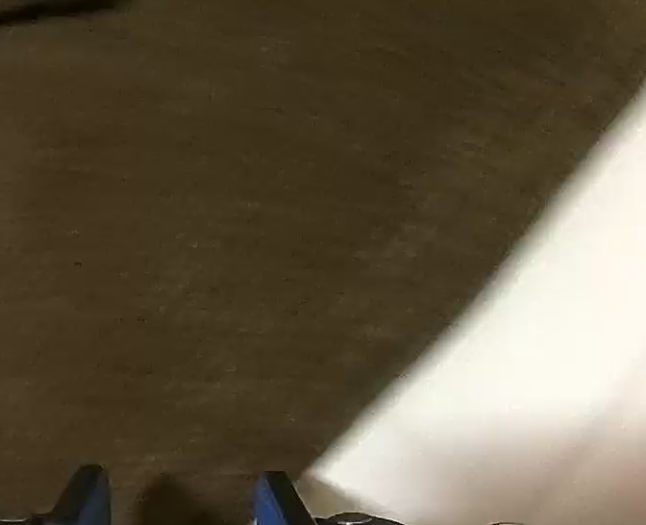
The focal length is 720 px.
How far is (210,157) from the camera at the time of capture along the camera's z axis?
0.186 metres

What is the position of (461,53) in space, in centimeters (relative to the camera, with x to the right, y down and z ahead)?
(4.0, -5.7, 19.1)

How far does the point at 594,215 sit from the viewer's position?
166 mm

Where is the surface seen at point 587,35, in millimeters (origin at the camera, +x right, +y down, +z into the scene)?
(77, -65, 189)

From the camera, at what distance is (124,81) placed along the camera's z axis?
203 millimetres

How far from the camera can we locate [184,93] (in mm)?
197

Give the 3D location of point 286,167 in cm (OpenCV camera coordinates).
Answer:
(-0.9, -2.4, 18.2)

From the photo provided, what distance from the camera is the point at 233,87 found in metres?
0.195

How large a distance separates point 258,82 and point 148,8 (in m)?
0.052

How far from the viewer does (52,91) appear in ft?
0.676

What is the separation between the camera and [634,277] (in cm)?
15.8

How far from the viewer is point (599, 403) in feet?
0.484

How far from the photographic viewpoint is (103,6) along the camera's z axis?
22.0 centimetres
